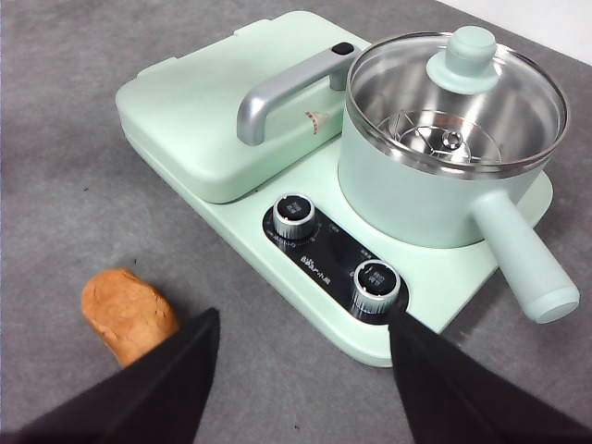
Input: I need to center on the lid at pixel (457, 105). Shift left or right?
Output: Right!
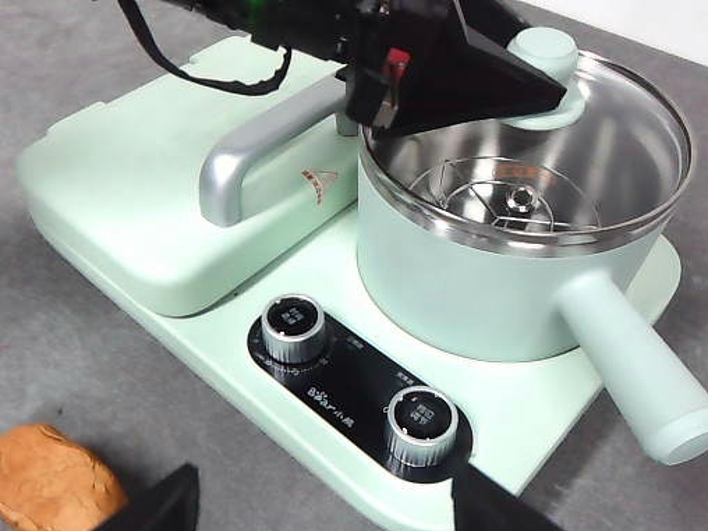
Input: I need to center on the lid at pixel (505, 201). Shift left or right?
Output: Right!
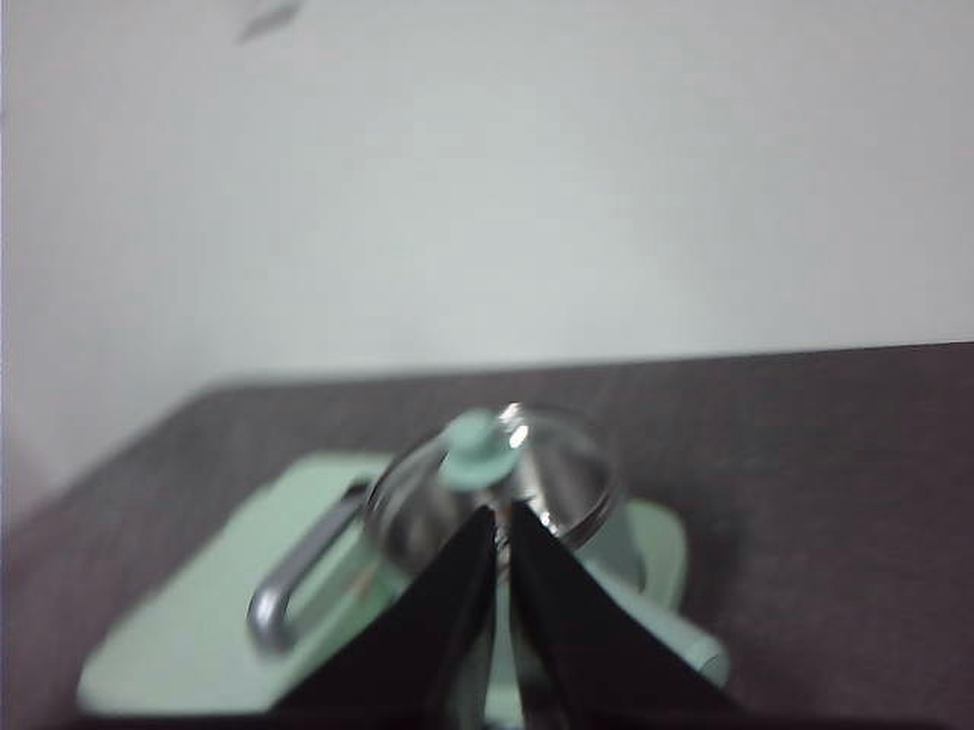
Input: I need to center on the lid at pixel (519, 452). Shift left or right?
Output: Right!
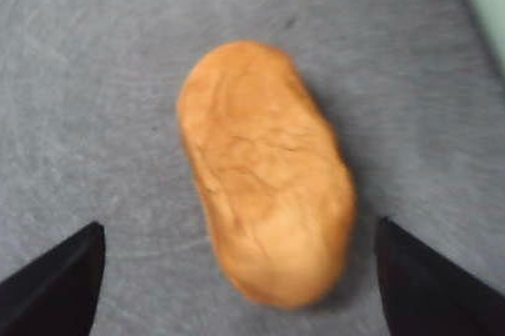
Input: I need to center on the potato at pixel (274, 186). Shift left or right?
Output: Right!
